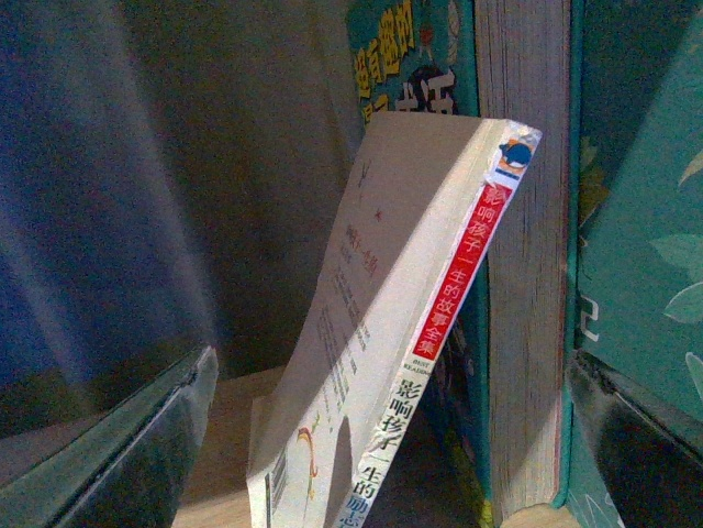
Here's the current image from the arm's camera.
Q: which way to nudge the arm for the thicker teal-covered book at [527, 276], left or right
A: Right.
Q: Distance from the end of the fingers to the paperback at [374, 364], please. Report lengths in inches. Spell it out.
A: One inch.
Q: How far should the end effector advance along its axis to be level with the thicker teal-covered book at [527, 276]? Report lengths in inches. Spell it out.
A: Two inches.
